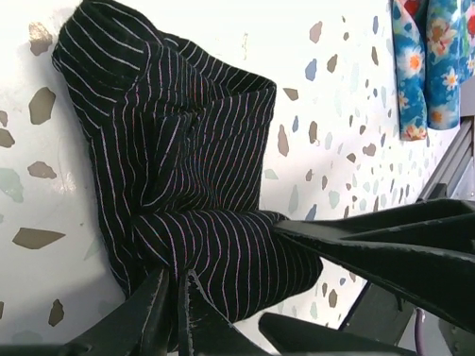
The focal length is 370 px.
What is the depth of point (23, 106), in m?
0.126
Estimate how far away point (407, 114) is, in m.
0.375
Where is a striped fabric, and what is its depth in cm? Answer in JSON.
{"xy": [175, 121], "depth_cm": 13.5}
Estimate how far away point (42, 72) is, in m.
0.129
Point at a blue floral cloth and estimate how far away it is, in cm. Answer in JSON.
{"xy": [435, 18], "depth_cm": 33.1}
